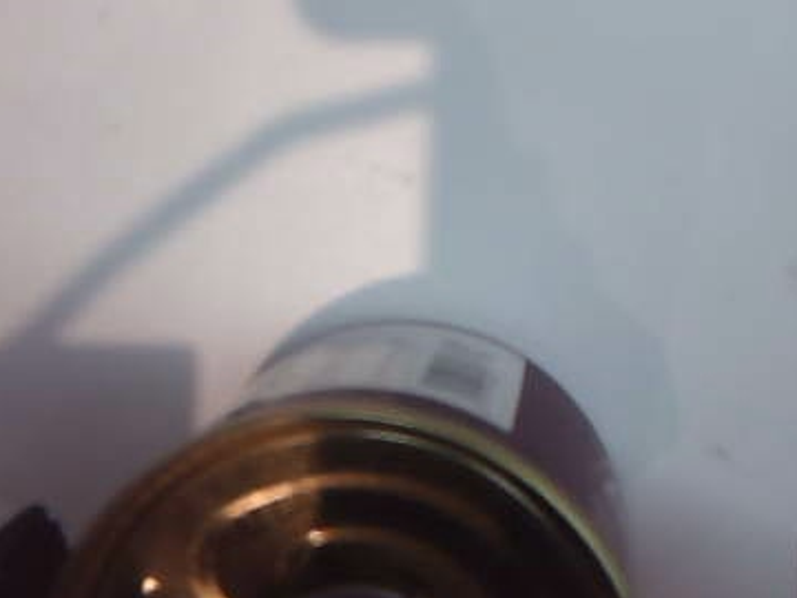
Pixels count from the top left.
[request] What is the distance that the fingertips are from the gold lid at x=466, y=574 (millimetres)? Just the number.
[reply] 4
